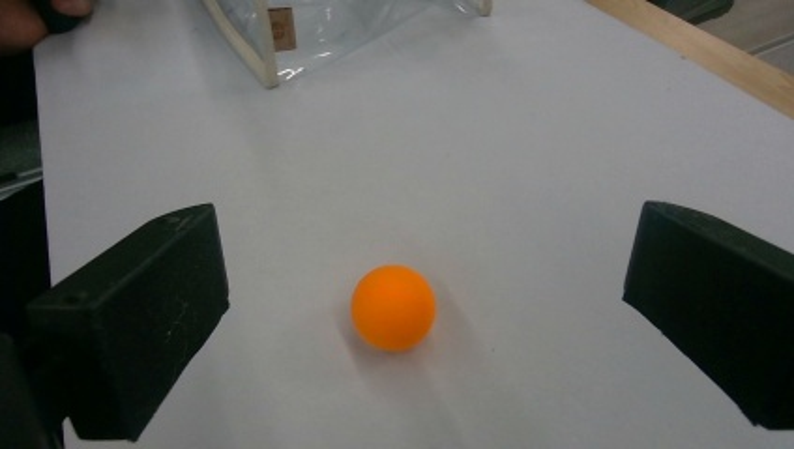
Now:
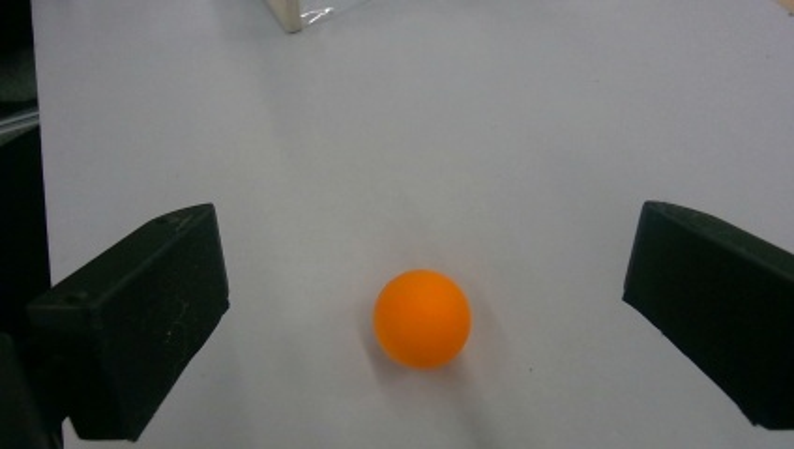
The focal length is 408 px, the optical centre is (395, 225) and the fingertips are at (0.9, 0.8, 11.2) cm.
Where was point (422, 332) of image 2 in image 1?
[393, 315]
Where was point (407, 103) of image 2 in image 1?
[372, 139]
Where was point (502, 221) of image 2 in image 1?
[461, 230]
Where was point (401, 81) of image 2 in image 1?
[367, 122]
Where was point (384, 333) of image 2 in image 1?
[360, 323]
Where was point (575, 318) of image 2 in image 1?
[533, 308]
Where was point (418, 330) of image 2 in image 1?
[390, 313]
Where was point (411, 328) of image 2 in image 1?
[383, 312]
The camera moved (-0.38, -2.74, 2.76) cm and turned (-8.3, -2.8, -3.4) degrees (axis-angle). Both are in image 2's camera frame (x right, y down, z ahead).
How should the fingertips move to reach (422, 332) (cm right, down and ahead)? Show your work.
Same point in image 1: (393, 315)
Lens distortion: small
Corrected for the turn = (393, 315) rotated by (8.3, 2.8, 3.4) degrees = (409, 255)
Shift in y = 255 − 332 = -77 px
Pixels from centre = 255 − 225 = 30 px
Depth = (focal length × move down − pixels from centre × move ahead) / shift = (408 × (-2.74) − 30 × 2.76) / (-77) = (-1117.92 − 82.8) / (-77) = -1200.72 / (-77) = 15.6 cm
Right of the camera = (x − centre x) × depth / focal length = (422 − 395) × 15.6 / 408 = 1.0 cm
Down from the camera = (y − centre y) × depth / focal length = (332 − 225) × 15.6 / 408 = 4.1 cm
From the fingertips = (right, down, depth) − fingertips = (1.0, 4.1, 15.6) − (0.9, 0.8, 11.2) = (0.1, 3.3, 4.4) cm
Is that point where the fingertips would close? no
